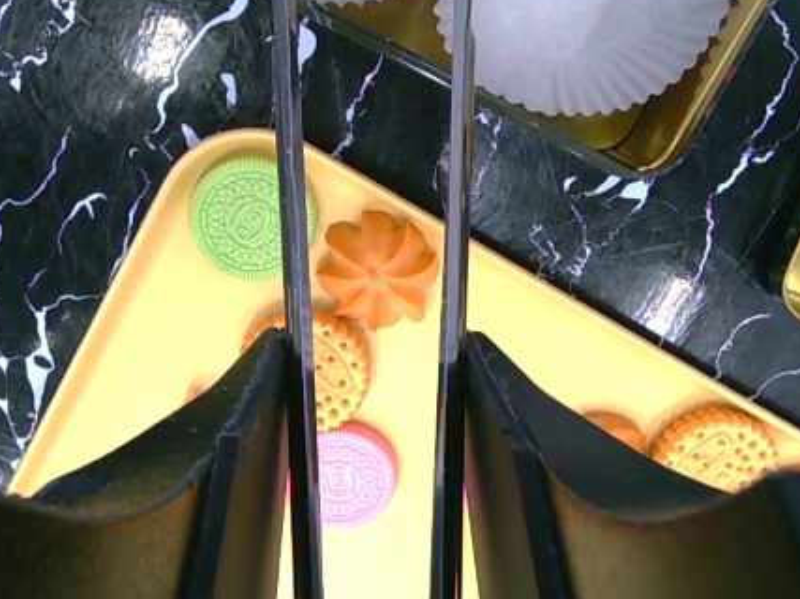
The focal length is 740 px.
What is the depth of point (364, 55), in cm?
24.8
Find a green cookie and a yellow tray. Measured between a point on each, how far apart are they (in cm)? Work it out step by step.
Green cookie: pixel (237, 201), depth ≈ 25.1 cm
Yellow tray: pixel (171, 326), depth ≈ 27.0 cm
Offset across the image ≈ 5.3 cm
Depth offset = 27.0 - 25.1 = 1.9 cm
Distance = sqrt(offset across the image^2 + depth offset^2) = sqrt(5.3^2 + 1.9^2) = 5.6 cm
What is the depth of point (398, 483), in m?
0.29
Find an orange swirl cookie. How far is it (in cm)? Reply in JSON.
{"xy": [720, 448], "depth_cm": 27.3}
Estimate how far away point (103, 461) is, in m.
0.09
